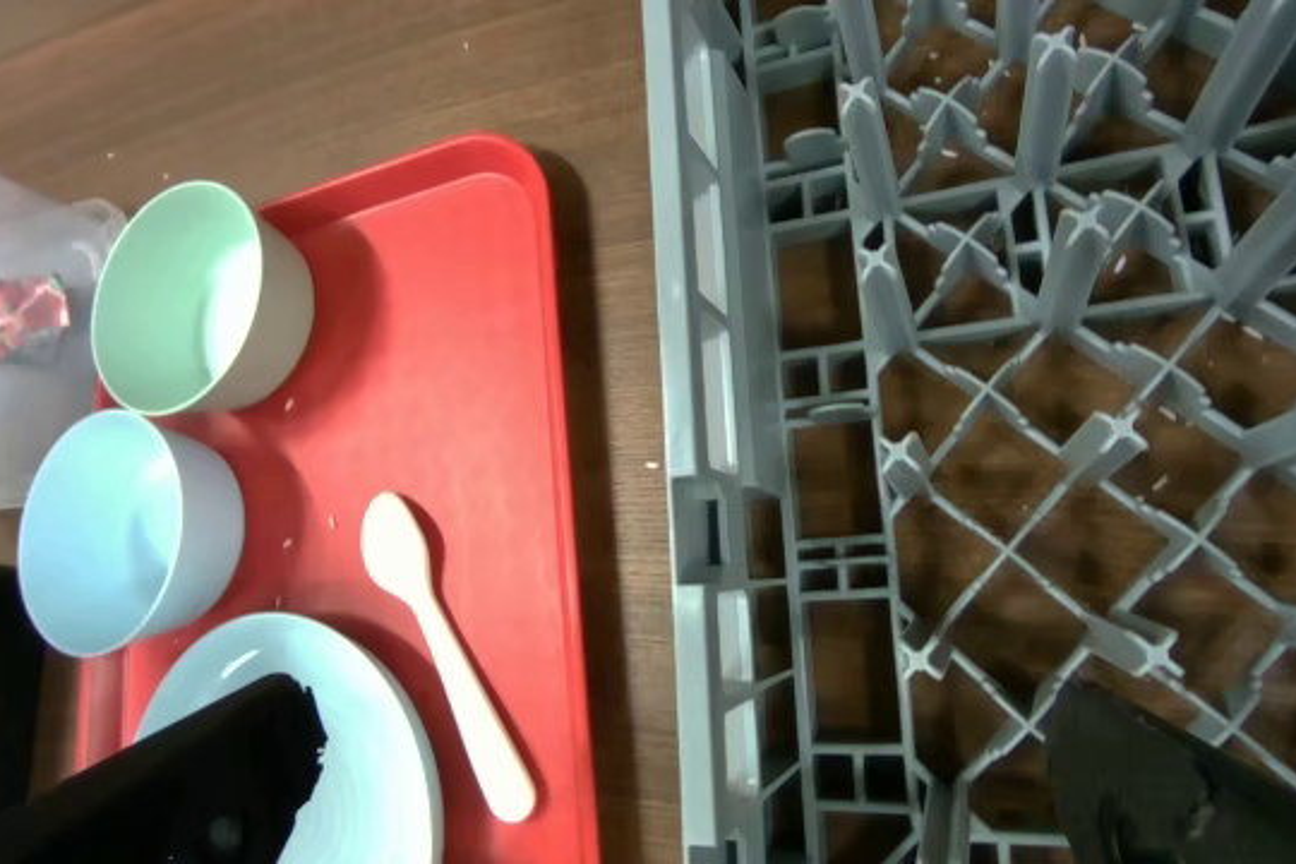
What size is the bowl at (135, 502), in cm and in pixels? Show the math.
Physical size ≈ 12.1 cm
Edge pixels: (74, 655), (176, 432)
Apparent size = √((176 − 74)² + (655 − 432)²) = 245 px
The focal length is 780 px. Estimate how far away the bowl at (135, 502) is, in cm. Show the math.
Distance from the camera = focal length × physical size ÷ apparent size = 780 × 12.1 ÷ 245 = 38.5 cm
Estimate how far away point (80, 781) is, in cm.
6.5
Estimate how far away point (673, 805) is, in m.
0.300
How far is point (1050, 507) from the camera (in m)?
0.255
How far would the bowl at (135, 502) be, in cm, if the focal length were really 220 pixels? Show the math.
Distance from the camera = focal length × physical size ÷ apparent size = 220 × 12.1 ÷ 245 = 10.9 cm
